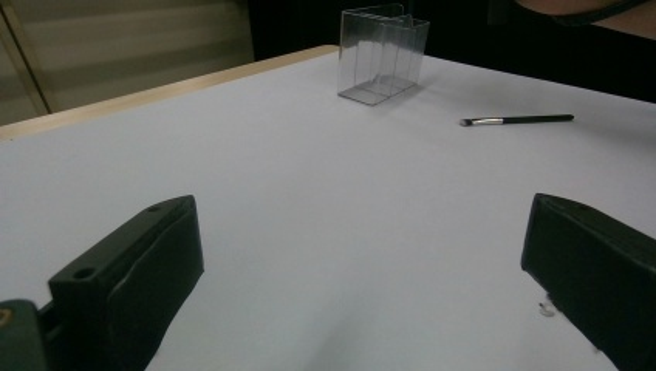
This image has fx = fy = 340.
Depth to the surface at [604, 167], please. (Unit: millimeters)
325 millimeters from the camera.
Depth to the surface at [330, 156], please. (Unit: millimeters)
314 millimeters from the camera.
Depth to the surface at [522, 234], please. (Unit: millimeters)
240 millimeters from the camera.
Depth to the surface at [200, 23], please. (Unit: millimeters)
1550 millimeters from the camera.
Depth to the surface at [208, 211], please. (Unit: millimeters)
242 millimeters from the camera.
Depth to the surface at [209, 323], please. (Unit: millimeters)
171 millimeters from the camera.
